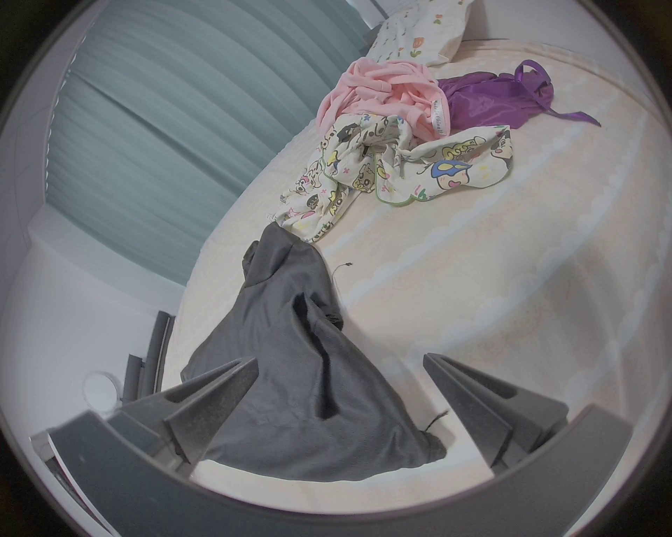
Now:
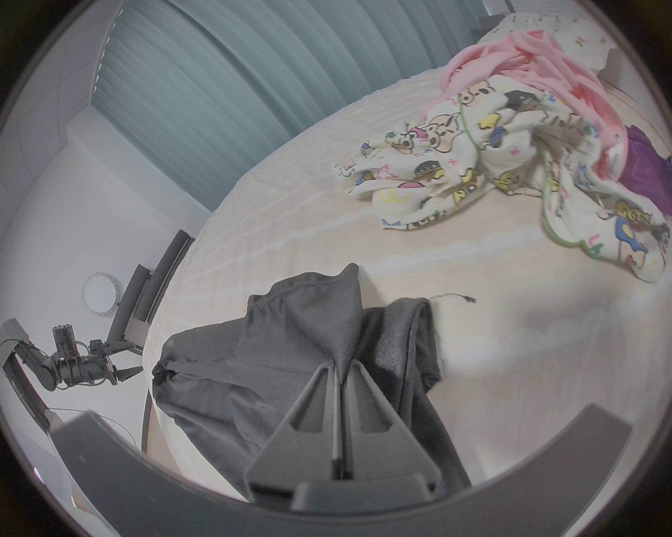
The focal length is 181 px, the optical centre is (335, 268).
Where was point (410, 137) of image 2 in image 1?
[301, 184]
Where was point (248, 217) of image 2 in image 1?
[219, 275]
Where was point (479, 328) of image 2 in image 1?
[357, 277]
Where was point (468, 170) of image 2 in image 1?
[332, 192]
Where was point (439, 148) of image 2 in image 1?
[316, 185]
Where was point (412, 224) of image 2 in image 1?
[314, 238]
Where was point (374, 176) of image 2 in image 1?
[289, 216]
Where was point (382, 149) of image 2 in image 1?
[291, 196]
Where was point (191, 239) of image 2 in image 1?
[172, 317]
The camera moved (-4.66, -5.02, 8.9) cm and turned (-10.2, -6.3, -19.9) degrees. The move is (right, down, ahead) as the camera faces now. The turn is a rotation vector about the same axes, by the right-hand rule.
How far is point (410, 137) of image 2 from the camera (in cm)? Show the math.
In image 1: (301, 184)
Lens distortion: too large to triangulate
Estimated depth ≈ 15.5 cm
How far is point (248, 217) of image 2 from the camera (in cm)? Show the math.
In image 1: (219, 275)
Lens distortion: too large to triangulate
Estimated depth ≈ 46.8 cm
